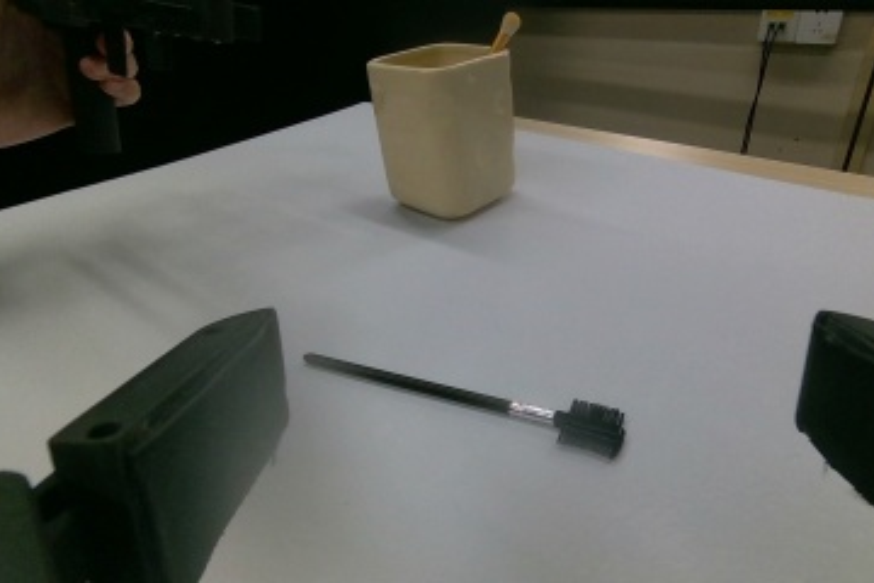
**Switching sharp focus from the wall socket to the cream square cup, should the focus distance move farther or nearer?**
nearer

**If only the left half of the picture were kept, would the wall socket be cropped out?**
yes

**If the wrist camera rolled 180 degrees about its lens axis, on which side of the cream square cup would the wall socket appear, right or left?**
left

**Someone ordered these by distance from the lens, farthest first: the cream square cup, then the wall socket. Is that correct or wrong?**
wrong

